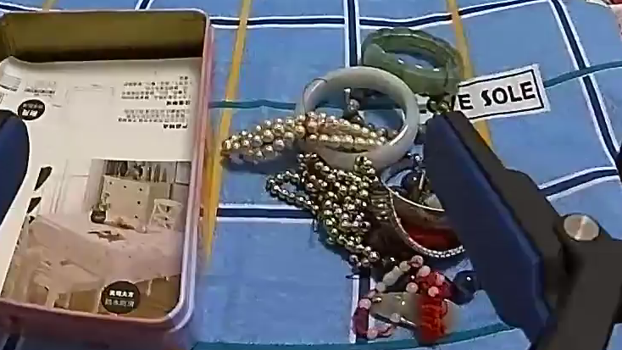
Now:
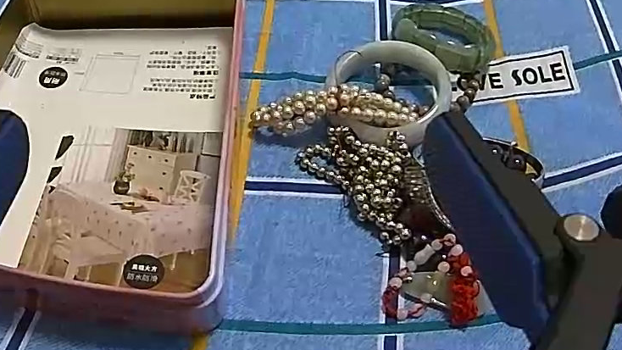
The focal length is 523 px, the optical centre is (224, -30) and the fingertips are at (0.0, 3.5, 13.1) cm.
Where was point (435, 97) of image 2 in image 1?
[404, 121]
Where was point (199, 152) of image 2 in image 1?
[172, 181]
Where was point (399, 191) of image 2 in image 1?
[367, 215]
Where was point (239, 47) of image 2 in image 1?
[208, 77]
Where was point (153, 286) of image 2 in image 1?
[130, 311]
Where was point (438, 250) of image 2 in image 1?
[406, 271]
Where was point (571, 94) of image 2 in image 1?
[541, 112]
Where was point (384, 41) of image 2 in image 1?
[352, 67]
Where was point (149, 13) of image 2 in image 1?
[122, 45]
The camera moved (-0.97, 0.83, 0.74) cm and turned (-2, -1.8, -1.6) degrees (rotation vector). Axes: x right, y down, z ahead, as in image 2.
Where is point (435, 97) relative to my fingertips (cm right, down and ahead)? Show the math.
In image 1: (404, 121)
Lens distortion: too large to triangulate
Depth ≈ 26.7 cm
Right of the camera ≈ 11.7 cm
Down from the camera ≈ 7.0 cm
From the fingertips = (right, down, depth) - fingertips = (11.7, 7.0, 26.7) - (0.0, 3.5, 13.1) = (11.7, 3.5, 13.6) cm
Between the fingers? no
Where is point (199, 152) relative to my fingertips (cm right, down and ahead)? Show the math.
In image 1: (172, 181)
Lens distortion: too large to triangulate
Depth ≈ 26.6 cm
Right of the camera ≈ -1.3 cm
Down from the camera ≈ 9.7 cm
From the fingertips = (right, down, depth) - fingertips = (-1.3, 9.7, 26.6) - (0.0, 3.5, 13.1) = (-1.3, 6.2, 13.5) cm
Between the fingers? no
